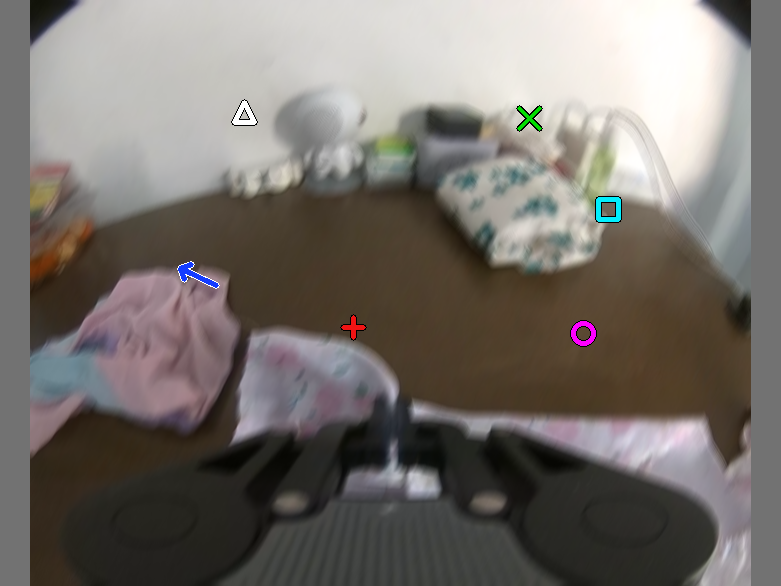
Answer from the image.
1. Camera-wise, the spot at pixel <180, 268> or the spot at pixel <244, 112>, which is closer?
spot at pixel <180, 268>
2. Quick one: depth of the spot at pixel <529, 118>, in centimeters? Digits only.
37.7
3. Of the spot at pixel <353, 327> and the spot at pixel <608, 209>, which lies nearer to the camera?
spot at pixel <353, 327>
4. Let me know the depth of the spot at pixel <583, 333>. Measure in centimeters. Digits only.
24.5
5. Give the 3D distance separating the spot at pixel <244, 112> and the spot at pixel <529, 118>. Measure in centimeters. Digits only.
39.6
